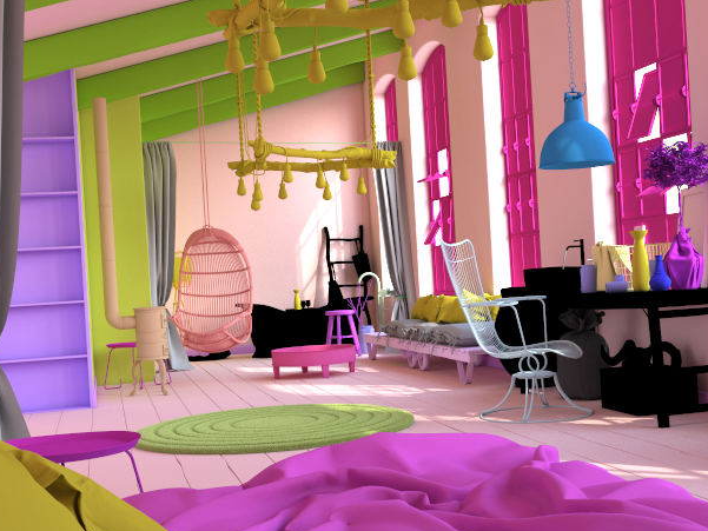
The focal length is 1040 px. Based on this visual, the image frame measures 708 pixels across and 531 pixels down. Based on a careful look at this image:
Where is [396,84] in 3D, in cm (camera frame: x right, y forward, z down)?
(56, 1364, -236)

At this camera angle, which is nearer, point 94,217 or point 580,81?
point 580,81

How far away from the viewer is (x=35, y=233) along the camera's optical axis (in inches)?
364

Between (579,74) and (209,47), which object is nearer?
(579,74)

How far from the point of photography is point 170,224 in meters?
12.8

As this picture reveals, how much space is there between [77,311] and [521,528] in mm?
7482

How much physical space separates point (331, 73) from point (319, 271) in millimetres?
2846

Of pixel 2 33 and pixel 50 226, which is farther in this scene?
pixel 50 226

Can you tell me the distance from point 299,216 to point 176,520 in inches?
492

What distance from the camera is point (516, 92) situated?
10.3m

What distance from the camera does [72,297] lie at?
9298 mm

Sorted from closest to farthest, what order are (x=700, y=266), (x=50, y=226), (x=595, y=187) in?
(x=700, y=266)
(x=595, y=187)
(x=50, y=226)

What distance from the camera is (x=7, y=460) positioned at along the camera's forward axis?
80.4 inches

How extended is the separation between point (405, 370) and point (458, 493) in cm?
804

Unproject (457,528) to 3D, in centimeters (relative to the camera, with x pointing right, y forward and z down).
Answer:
(26, 256, 65)

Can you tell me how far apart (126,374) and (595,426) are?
6.30 m

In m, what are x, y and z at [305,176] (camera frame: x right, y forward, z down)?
(-0.69, 15.12, -1.29)

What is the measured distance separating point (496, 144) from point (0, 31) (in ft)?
22.2

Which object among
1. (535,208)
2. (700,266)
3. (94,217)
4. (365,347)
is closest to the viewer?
(700,266)

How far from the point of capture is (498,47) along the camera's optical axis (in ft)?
35.0

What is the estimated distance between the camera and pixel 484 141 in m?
10.6

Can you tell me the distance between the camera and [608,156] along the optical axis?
7.03 metres

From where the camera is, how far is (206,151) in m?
14.8
